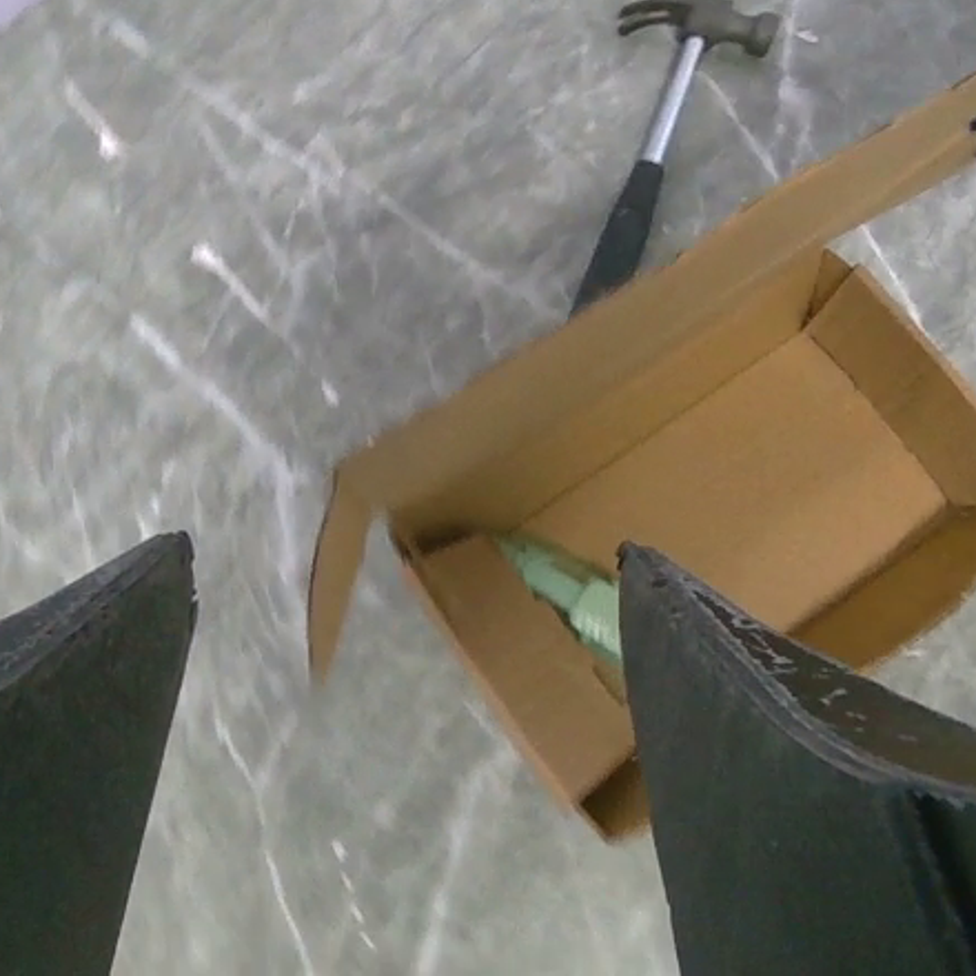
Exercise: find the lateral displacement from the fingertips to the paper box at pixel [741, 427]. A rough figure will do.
Right 12 centimeters.

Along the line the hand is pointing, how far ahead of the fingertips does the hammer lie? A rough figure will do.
Around 31 centimeters.

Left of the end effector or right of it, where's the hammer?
Right.

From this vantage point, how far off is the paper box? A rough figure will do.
Around 36 centimeters.

